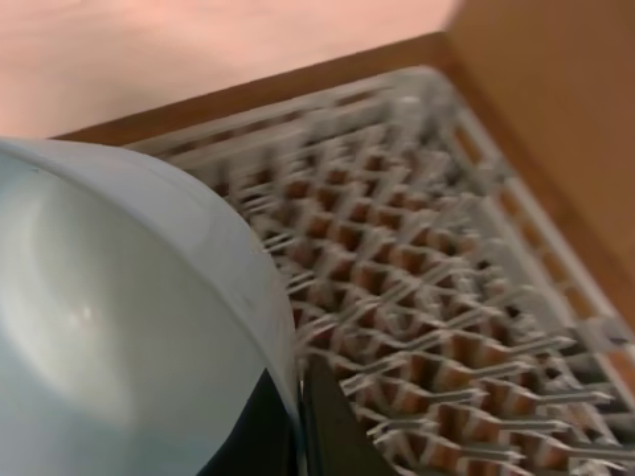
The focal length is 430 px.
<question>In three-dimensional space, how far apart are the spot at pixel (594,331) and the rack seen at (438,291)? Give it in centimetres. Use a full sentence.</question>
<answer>The spot at pixel (594,331) and the rack seen at (438,291) are 14.8 cm apart.</answer>
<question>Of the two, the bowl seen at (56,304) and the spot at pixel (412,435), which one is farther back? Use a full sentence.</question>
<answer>Between the spot at pixel (412,435) and the bowl seen at (56,304), the one that lies farther from the camera is the spot at pixel (412,435).</answer>
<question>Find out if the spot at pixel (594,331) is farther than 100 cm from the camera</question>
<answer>Nope</answer>
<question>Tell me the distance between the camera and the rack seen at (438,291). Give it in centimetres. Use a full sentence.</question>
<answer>By my estimate, the rack seen at (438,291) is 48.4 cm from the camera.</answer>
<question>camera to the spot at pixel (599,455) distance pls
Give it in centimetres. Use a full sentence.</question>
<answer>From the lens, the spot at pixel (599,455) is about 41.4 cm away.</answer>
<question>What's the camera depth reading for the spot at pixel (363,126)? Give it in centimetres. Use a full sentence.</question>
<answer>The z-distance from the camera to the spot at pixel (363,126) is 53.2 cm.</answer>
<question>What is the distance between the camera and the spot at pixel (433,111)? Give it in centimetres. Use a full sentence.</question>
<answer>By my estimate, the spot at pixel (433,111) is 52.0 cm from the camera.</answer>
